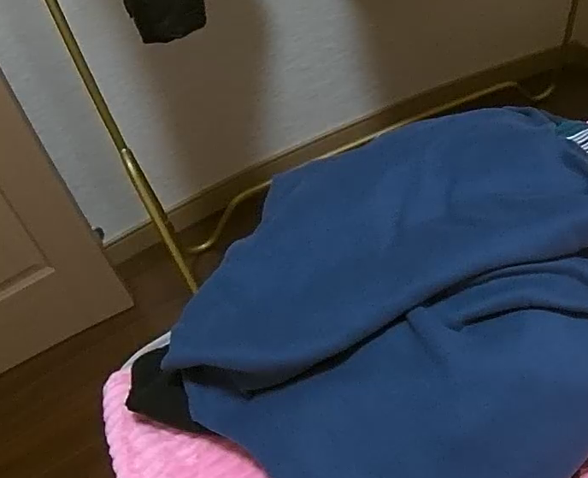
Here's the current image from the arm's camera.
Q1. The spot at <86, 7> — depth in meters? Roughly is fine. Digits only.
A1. 1.2

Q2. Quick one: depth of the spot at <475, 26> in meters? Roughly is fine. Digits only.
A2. 1.5

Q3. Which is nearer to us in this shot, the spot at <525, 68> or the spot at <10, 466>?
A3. spot at <10, 466>

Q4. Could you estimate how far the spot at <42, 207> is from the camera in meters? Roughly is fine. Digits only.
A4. 1.3

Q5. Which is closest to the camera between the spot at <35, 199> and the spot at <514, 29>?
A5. spot at <35, 199>

